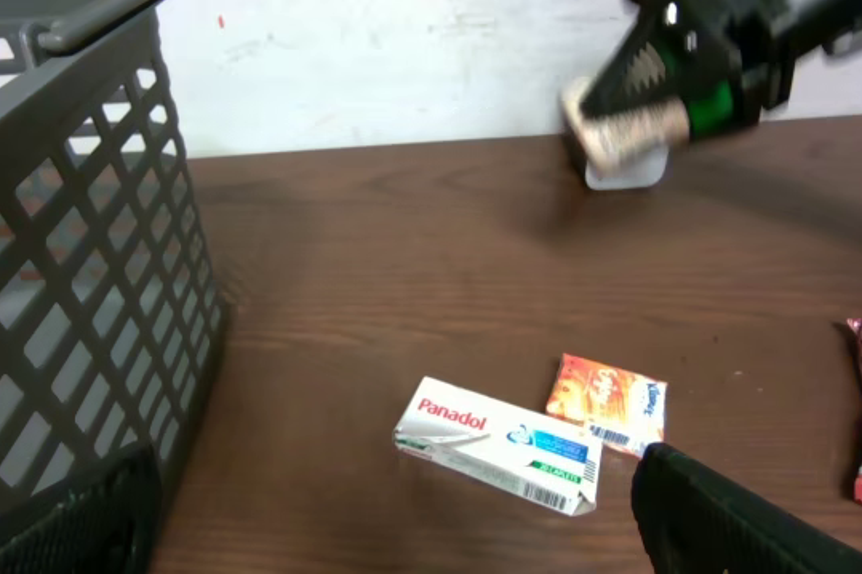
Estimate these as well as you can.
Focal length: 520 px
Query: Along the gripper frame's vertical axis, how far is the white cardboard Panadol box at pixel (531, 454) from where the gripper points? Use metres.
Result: down 0.167 m
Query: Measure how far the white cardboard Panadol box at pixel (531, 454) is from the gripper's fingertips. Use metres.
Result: ~0.258 m
